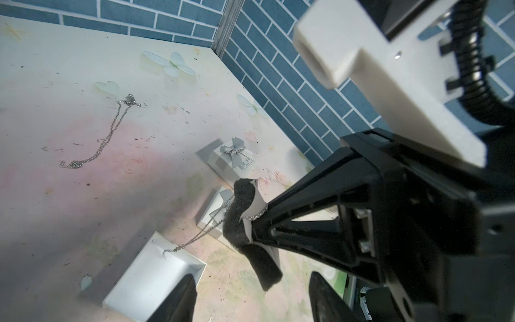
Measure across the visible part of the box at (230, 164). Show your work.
Physical size ≈ 7.2 cm
Endpoints: (218, 174), (248, 150)
Size in the image = √((248 - 218)² + (174 - 150)²) = 38 px
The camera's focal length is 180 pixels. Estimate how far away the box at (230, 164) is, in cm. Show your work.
Distance = focal length · physical size / size in the image = 180 · 7.2 / 38 = 34.1 cm
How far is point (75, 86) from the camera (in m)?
0.277
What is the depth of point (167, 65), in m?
0.426
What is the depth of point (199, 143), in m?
0.352
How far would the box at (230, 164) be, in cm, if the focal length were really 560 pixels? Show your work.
Distance = focal length · physical size / size in the image = 560 · 7.2 / 38 = 106.1 cm
